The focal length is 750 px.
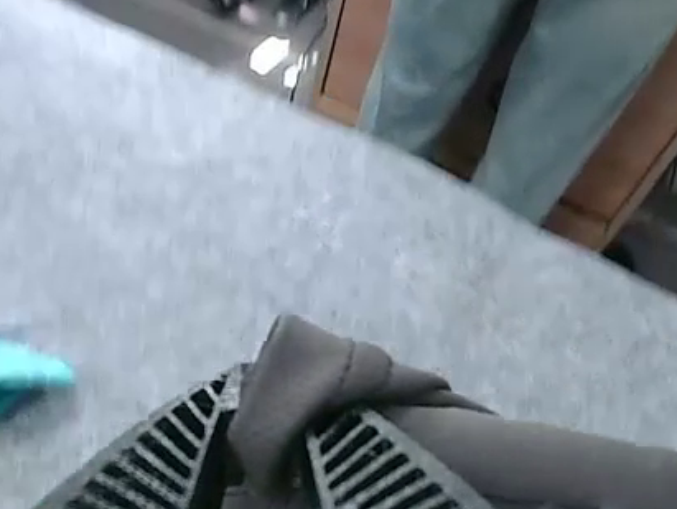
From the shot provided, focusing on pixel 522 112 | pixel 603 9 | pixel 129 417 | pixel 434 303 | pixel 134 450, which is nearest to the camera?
pixel 134 450

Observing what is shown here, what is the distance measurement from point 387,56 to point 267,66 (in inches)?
28.09

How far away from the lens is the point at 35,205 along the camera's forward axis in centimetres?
34.1

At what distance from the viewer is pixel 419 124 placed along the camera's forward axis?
3.182ft

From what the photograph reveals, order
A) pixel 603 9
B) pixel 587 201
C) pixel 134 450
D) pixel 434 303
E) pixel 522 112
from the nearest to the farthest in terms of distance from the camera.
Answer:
pixel 134 450
pixel 434 303
pixel 603 9
pixel 522 112
pixel 587 201

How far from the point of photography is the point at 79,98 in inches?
15.46

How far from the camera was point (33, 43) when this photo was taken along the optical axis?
41.2 cm

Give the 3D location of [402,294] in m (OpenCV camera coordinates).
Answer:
(0.030, 0.019, 0.355)

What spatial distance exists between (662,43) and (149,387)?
72.1cm

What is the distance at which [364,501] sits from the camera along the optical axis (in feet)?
0.309

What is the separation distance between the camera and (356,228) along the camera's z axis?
37.6 cm

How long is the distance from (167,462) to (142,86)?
1.111 ft

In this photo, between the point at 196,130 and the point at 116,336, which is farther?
the point at 196,130

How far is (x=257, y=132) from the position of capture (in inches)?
15.96

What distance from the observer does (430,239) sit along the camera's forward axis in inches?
15.06

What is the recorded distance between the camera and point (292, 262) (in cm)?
35.2

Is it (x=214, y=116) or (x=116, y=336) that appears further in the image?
(x=214, y=116)

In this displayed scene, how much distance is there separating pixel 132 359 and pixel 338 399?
202 mm

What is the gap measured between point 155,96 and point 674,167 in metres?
1.571

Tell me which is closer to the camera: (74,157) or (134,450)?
(134,450)

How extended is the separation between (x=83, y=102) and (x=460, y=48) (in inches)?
22.96

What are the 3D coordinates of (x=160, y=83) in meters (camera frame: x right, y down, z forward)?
(-0.099, -0.096, 0.414)

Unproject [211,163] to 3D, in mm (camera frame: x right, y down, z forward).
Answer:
(-65, -47, 383)
